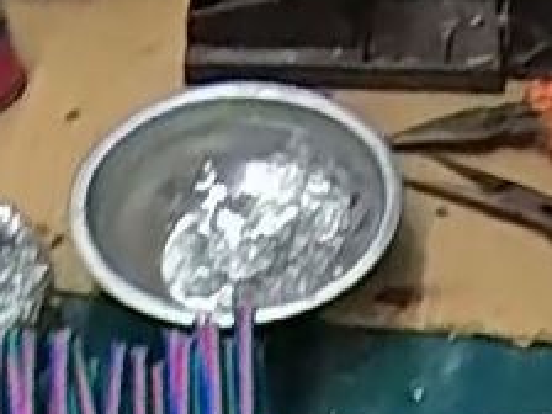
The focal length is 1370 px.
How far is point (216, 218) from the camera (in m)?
0.53
